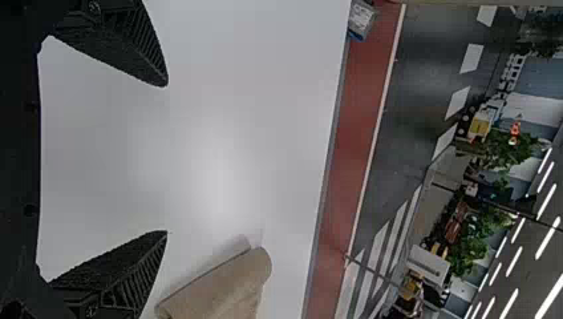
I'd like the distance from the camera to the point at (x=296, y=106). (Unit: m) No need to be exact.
0.5 meters
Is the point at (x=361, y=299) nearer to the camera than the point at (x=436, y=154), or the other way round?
the point at (x=361, y=299)
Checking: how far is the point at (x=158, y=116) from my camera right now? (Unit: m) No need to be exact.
0.3 meters
